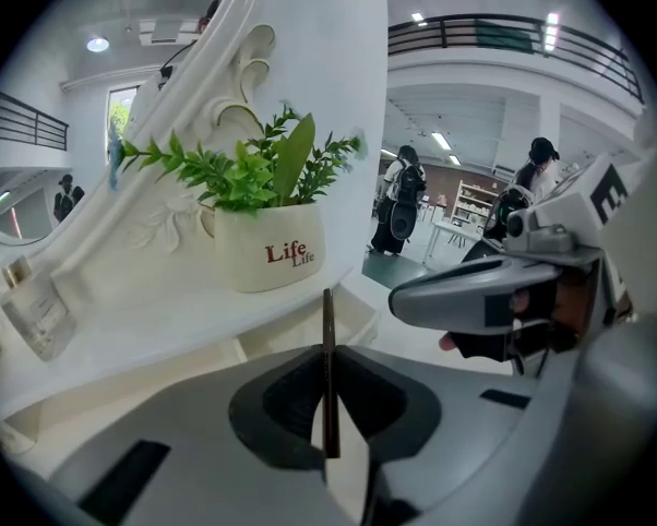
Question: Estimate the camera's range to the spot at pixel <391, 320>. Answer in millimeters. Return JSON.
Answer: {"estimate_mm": 260}

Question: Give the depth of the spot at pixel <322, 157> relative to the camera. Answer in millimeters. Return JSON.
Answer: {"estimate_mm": 153}

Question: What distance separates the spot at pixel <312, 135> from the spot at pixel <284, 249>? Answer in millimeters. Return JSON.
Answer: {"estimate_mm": 112}

